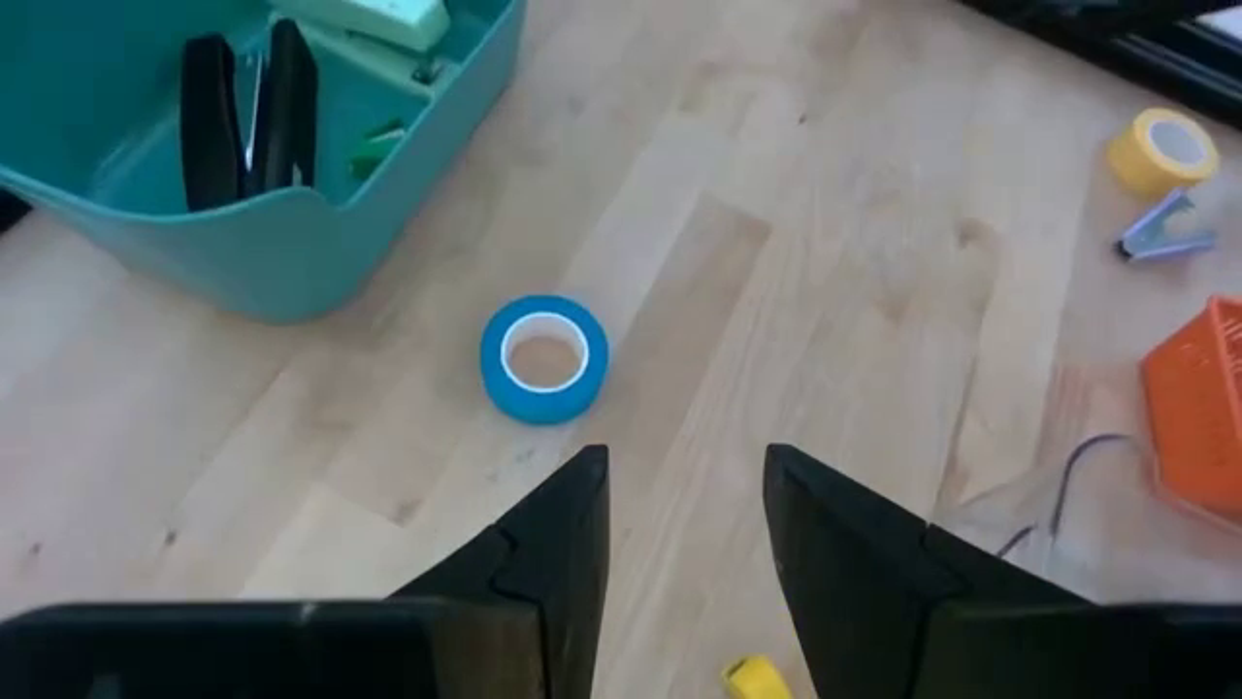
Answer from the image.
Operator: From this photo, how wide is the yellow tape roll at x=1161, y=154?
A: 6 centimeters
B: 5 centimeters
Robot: A: 6 centimeters
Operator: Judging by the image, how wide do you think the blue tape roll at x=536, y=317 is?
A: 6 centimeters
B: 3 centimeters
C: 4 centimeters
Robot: A: 6 centimeters
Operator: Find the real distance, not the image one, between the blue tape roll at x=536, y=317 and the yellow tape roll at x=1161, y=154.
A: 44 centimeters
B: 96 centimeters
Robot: A: 44 centimeters
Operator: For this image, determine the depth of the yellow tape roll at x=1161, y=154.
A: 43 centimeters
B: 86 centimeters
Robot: A: 43 centimeters
